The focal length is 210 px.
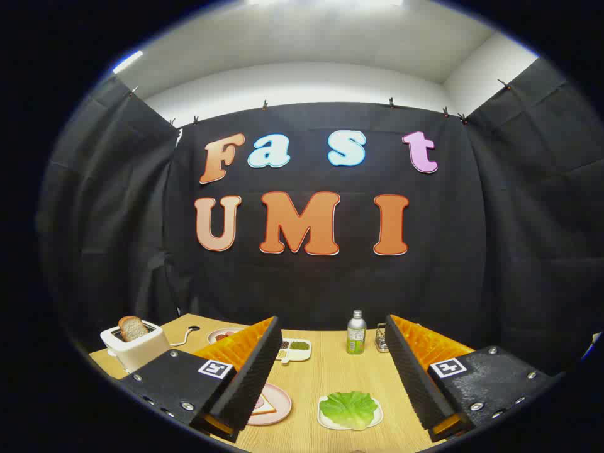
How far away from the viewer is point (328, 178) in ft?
3.126

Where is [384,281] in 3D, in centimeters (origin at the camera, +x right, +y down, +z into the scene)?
(36.1, 28.1, 83.0)

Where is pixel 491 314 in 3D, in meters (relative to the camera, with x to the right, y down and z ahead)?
(0.917, 0.508, 0.601)

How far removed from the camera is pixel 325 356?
56.2 cm

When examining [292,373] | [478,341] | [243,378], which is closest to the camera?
[243,378]

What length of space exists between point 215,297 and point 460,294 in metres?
1.294

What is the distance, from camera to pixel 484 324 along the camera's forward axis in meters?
0.617

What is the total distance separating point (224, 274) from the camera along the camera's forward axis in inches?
39.90

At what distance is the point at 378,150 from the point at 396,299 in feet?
2.785

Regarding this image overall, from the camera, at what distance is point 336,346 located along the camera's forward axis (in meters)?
0.628

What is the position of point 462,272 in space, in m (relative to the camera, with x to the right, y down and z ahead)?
(0.766, 0.254, 0.751)

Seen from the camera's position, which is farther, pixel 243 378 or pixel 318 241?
pixel 318 241

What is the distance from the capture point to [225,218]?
3.388ft

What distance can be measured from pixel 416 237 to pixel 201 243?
111.4cm

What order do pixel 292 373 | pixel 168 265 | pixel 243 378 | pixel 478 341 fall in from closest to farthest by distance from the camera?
pixel 243 378, pixel 292 373, pixel 478 341, pixel 168 265

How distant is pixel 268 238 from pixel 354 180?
1.667ft

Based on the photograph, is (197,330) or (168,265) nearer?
(197,330)

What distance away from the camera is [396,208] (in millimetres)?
869

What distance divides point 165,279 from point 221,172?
810mm

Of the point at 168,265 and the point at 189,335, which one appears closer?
the point at 189,335

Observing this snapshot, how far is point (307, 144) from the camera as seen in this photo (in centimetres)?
101.0

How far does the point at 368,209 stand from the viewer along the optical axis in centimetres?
89.1

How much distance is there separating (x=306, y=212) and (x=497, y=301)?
109.1 cm
